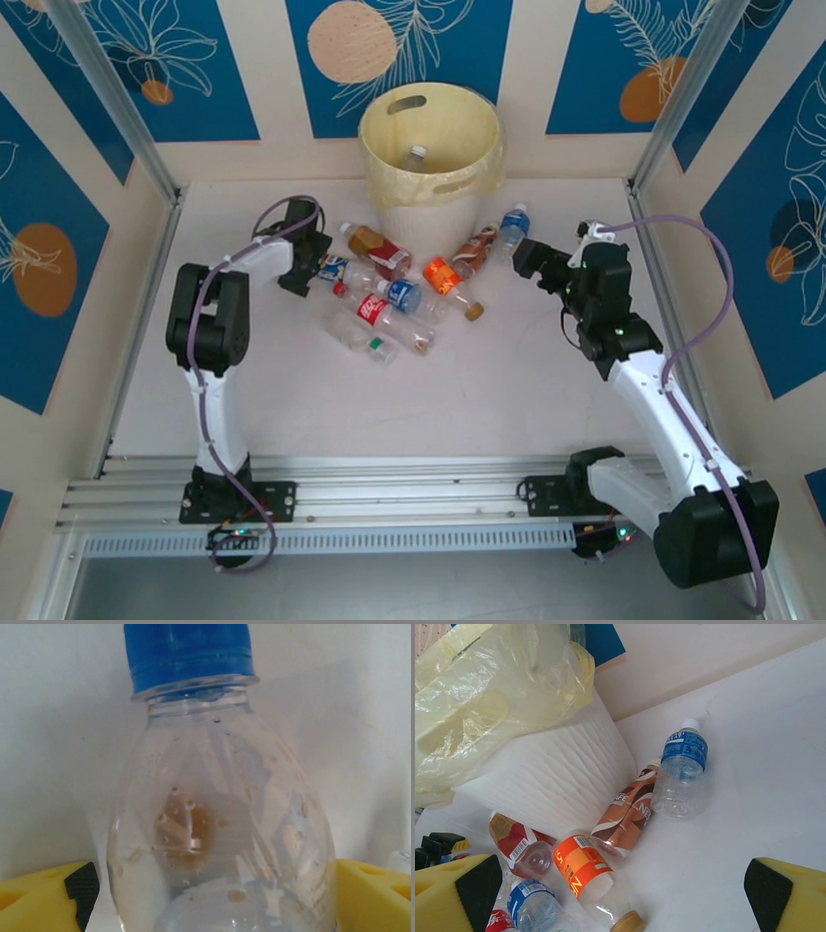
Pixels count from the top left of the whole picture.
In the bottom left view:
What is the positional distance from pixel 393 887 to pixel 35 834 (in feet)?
0.358

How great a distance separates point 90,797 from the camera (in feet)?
0.285

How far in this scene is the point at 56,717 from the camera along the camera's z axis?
0.079 metres

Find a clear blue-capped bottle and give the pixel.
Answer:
(212, 816)

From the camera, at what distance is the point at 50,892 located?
6.8cm

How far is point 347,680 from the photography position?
0.127 m

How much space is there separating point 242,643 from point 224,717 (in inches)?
1.12

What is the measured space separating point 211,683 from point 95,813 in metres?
0.059

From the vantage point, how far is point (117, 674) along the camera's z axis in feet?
0.275

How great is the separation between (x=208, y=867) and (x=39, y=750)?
0.208ft

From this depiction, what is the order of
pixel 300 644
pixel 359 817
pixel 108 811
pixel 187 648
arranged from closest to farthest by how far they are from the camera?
pixel 187 648 → pixel 108 811 → pixel 300 644 → pixel 359 817

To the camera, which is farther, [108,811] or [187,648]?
[108,811]

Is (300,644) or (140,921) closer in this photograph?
(140,921)

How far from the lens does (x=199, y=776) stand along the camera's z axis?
82mm

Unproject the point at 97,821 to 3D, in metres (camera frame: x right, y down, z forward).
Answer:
(-0.038, 0.016, 0.089)

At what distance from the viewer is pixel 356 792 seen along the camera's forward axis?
14.5 cm

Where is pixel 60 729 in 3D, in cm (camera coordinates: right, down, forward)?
(-4.6, -1.5, 8.0)

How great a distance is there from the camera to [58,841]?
0.085 metres
